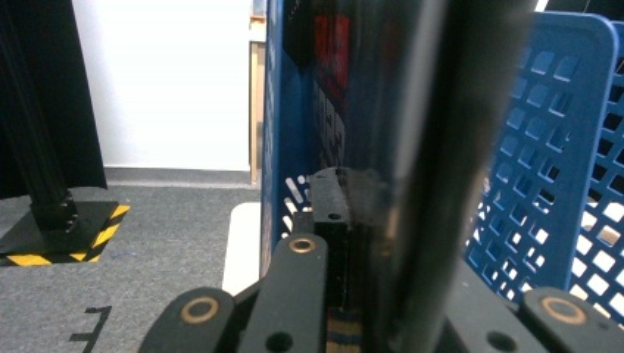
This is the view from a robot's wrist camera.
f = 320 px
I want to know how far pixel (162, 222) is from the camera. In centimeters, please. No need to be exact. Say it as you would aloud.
one hundred thirty centimetres

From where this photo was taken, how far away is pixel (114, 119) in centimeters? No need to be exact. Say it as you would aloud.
one hundred thirty-eight centimetres

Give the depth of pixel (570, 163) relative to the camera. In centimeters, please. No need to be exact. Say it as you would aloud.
eighteen centimetres

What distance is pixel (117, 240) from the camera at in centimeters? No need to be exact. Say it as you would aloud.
one hundred nineteen centimetres

